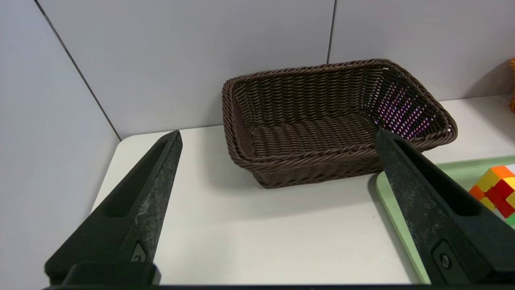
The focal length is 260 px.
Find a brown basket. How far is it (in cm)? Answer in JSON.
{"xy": [306, 114], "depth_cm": 47.8}
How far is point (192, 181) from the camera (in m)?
0.42
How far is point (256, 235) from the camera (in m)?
0.35
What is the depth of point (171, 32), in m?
0.38
